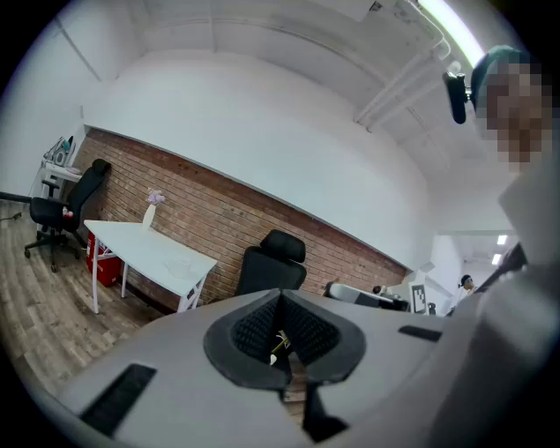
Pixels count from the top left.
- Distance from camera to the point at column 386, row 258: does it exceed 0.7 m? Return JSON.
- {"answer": true}
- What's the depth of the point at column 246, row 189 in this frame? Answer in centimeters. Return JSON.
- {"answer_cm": 113.4}
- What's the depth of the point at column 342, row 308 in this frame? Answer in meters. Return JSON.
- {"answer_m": 0.074}
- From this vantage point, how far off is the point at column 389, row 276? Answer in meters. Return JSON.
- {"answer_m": 1.476}
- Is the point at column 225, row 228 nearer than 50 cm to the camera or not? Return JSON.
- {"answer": false}
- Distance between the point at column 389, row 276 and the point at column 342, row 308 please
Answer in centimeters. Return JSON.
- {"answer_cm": 215.1}
